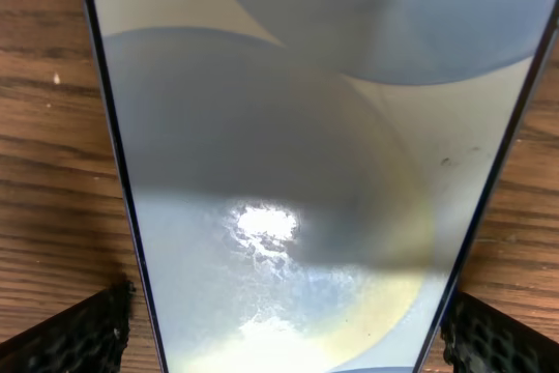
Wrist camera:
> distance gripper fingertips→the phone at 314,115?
5.6 cm
